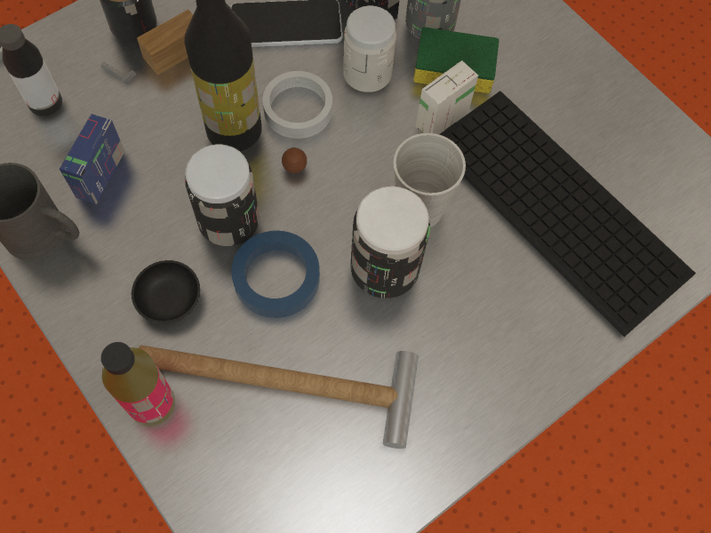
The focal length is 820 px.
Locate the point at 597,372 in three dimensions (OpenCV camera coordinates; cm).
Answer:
(29.3, 12.9, 99.5)

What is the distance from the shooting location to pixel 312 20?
3.906 ft

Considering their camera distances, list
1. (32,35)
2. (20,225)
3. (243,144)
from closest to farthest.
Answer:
(20,225)
(243,144)
(32,35)

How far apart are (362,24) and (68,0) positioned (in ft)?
4.35

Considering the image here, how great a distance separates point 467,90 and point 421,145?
127 millimetres

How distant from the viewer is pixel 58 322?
39.34 inches

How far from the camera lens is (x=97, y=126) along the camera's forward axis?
3.373 ft

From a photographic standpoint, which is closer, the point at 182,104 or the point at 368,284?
the point at 368,284

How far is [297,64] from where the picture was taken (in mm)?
1168

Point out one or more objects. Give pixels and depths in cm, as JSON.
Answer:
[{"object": "ball", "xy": [294, 160], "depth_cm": 106.7}, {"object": "bottle", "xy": [29, 72], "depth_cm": 103.8}, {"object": "keyboard", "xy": [566, 214], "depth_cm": 106.3}]

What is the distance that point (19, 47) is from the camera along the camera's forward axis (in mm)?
1008

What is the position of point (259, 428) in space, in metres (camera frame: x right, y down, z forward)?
(-0.111, 0.188, 0.954)

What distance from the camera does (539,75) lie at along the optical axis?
117.4cm

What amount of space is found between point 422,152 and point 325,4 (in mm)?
330

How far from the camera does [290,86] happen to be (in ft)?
3.77

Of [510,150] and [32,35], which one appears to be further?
[32,35]

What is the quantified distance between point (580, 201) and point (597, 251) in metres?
0.07

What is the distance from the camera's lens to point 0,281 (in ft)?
5.85
